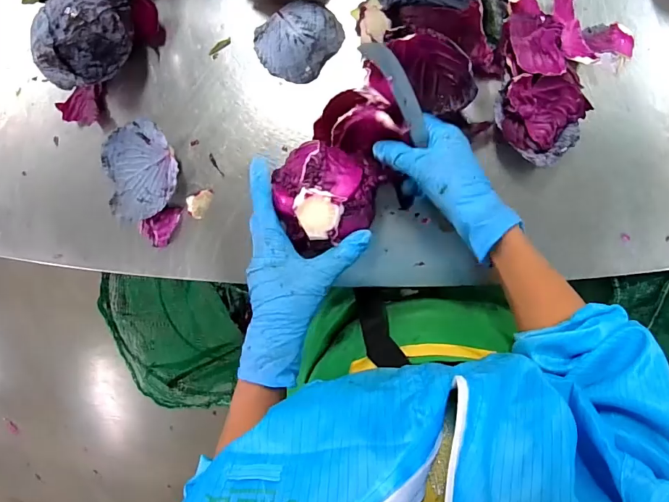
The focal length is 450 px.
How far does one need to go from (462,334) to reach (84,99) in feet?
1.771

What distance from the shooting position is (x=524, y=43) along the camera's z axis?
42.5cm

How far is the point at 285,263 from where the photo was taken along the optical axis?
392 millimetres

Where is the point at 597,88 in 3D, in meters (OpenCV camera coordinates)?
(0.317, -0.183, 0.440)

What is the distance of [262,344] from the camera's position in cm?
38.0

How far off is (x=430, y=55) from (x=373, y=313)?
10.78 inches

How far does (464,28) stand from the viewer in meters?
0.428

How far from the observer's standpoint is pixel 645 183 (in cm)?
44.9

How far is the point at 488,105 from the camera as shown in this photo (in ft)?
1.488

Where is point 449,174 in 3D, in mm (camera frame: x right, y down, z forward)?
(100, -64, 373)

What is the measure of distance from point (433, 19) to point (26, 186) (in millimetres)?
590

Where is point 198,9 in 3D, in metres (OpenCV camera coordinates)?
(-0.178, -0.299, 0.485)

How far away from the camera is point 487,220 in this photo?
363 millimetres

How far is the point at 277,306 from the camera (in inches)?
15.15

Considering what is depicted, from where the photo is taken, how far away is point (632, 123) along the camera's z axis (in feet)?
1.448

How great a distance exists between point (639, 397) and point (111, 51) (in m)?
0.596
